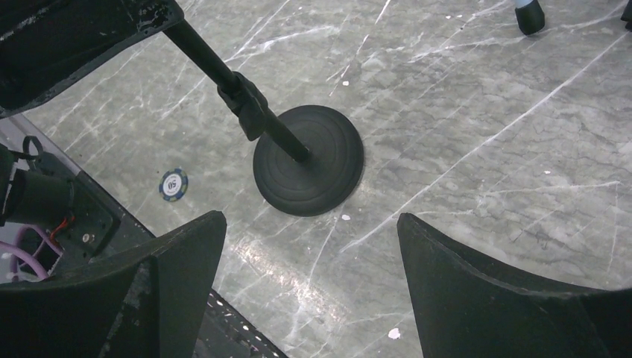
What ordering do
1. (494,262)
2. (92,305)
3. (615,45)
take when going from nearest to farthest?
1. (92,305)
2. (494,262)
3. (615,45)

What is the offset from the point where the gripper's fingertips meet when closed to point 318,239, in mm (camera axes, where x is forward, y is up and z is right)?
(159, -40, 3)

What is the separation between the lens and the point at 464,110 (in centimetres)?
29.6

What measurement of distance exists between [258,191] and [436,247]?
26.5 centimetres

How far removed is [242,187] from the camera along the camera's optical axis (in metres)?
0.351

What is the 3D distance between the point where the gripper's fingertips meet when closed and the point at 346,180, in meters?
0.158

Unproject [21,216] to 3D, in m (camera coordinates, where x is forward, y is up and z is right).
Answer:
(0.371, -0.045, -0.348)

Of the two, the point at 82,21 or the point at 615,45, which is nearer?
the point at 82,21

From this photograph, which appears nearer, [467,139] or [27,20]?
[27,20]

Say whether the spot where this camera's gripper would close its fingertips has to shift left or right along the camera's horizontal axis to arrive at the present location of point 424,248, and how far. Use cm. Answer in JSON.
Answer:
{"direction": "right", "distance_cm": 4.1}

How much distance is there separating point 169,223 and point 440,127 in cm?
31.0

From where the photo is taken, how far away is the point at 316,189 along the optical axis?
30.9 cm

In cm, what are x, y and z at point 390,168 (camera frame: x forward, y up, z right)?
(30.4, 0.8, 6.4)

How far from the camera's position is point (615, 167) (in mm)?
247

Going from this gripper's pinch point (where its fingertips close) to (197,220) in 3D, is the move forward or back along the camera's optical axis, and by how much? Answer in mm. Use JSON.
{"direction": "back", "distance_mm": 21}

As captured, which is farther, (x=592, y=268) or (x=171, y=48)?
(x=171, y=48)

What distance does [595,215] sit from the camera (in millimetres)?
243

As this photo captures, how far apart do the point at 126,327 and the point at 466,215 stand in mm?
259

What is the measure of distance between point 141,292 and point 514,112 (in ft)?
1.003

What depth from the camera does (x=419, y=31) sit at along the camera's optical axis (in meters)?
0.332

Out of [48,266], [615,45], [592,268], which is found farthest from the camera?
[48,266]

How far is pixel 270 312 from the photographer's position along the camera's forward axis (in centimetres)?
30.4

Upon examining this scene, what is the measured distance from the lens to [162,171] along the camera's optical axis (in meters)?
0.395

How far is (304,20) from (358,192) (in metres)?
0.224

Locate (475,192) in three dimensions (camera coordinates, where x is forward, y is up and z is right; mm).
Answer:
(275, -12, 131)

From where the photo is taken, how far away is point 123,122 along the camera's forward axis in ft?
1.449

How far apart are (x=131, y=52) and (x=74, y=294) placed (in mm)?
522
